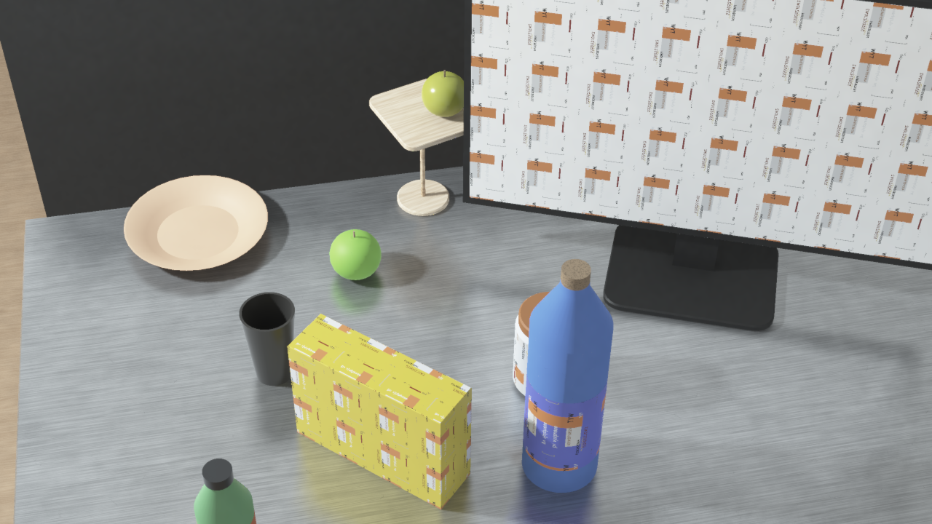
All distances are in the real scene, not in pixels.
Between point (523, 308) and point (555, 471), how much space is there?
0.198 metres

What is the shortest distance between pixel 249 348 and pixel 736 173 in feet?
2.063

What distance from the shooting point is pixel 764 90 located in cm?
163.1

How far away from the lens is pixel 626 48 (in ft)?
5.352

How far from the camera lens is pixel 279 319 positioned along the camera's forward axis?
1700 mm

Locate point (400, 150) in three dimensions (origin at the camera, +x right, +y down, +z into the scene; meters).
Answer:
(-0.105, -0.180, 2.267)

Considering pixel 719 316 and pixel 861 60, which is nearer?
pixel 861 60

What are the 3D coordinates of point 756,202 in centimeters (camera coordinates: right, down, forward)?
(36.1, -7.4, 174.6)

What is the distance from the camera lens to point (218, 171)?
7.291ft

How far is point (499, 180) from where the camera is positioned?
5.935 feet

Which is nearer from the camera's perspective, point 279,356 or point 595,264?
point 279,356

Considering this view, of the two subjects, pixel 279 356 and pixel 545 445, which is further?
pixel 279 356

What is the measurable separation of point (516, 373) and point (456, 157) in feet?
2.250

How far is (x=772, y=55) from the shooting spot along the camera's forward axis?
62.87 inches

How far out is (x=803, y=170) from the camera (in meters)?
1.697

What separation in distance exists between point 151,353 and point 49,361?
126 millimetres

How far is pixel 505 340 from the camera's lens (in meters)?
1.770
